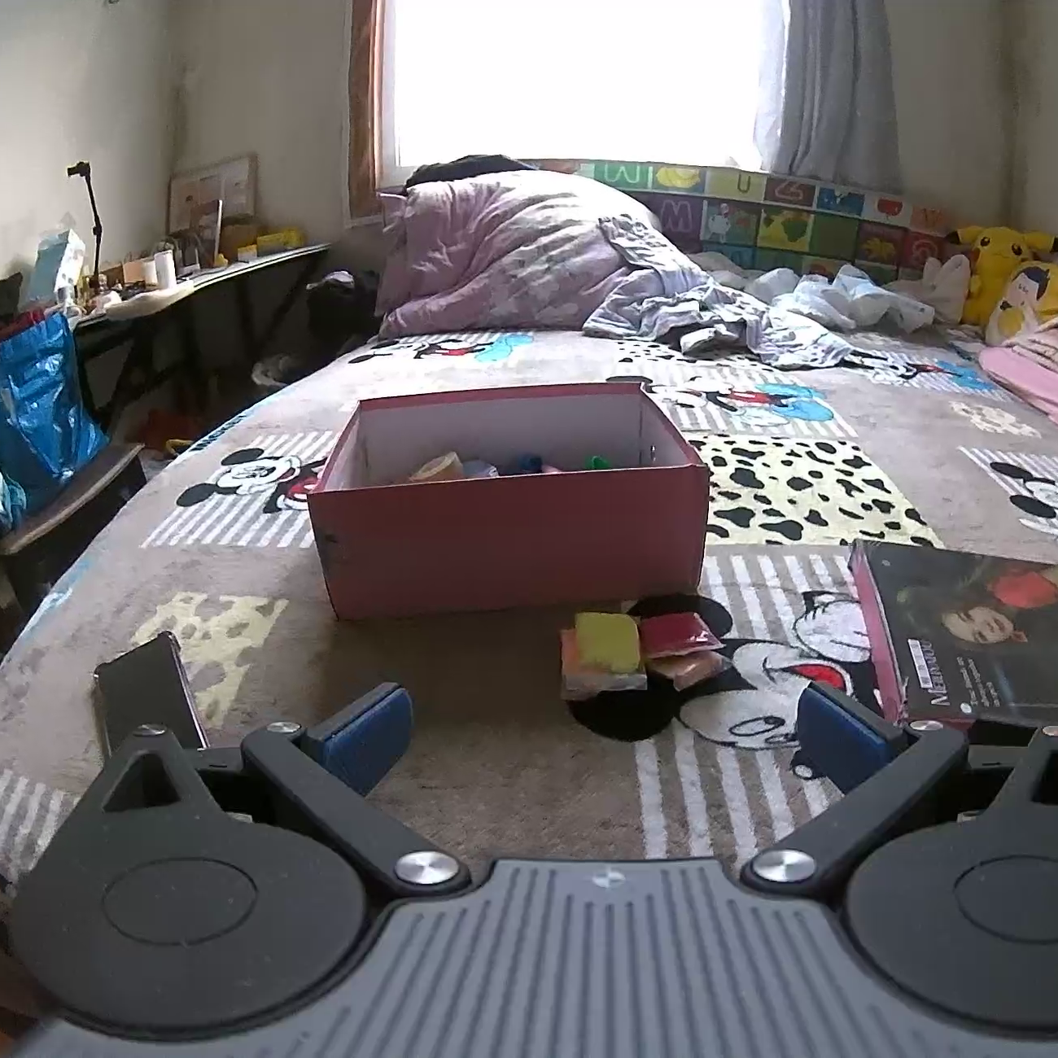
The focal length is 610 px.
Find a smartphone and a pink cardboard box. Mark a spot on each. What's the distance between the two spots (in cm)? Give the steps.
Smartphone: at (143, 684), depth ≈ 32.9 cm
Pink cardboard box: at (627, 531), depth ≈ 42.8 cm
Difference across the image ≈ 35.6 cm
Depth difference = 42.8 - 32.9 = 9.9 cm
Straight-line distance = sqrt(difference across the image^2 + depth difference^2) = sqrt(35.6^2 + 9.9^2) = 37.0 cm
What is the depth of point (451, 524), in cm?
39.9
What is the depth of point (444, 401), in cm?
55.3
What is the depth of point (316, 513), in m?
0.38
